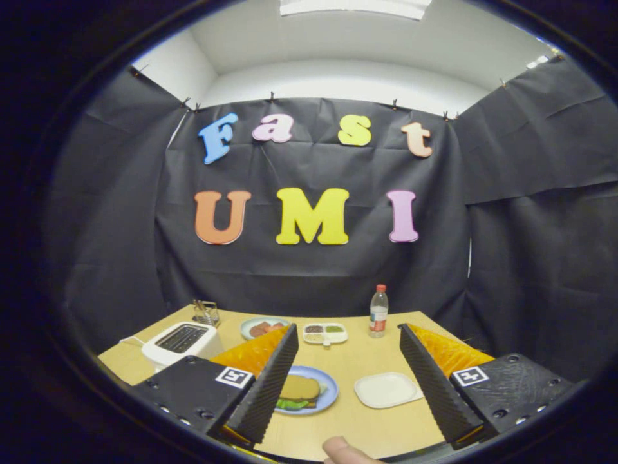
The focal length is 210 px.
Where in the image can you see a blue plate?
[329,393]

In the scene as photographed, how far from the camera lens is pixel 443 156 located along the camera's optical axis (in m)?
1.004

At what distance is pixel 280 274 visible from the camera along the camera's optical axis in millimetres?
1014

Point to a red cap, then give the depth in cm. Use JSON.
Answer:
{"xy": [381, 289], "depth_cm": 64.0}

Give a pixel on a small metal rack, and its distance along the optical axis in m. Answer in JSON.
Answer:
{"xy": [205, 312], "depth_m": 0.659}

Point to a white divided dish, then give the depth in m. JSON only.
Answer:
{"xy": [325, 332], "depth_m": 0.689}

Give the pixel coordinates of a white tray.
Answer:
(387, 390)

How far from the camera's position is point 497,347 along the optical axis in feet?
1.853

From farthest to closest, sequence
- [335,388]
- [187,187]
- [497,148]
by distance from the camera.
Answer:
[187,187]
[497,148]
[335,388]

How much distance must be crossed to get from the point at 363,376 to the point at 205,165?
135.7cm

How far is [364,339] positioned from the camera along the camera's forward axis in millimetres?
636

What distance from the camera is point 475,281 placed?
85.2cm

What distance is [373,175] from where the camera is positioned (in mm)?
1051

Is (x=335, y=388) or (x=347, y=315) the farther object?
(x=347, y=315)

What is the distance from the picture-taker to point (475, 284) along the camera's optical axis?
850 mm

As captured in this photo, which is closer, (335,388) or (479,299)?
(335,388)

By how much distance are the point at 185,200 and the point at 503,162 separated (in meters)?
1.770

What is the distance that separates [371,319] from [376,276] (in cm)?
39.0

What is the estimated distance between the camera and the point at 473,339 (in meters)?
0.756

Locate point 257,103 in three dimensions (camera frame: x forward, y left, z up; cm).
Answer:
(112.1, 42.1, 99.0)

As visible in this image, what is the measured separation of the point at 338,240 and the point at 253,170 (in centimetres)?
64.4

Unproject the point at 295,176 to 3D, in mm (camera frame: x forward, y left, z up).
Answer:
(1070, 83, 336)

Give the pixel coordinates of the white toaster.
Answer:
(182, 341)
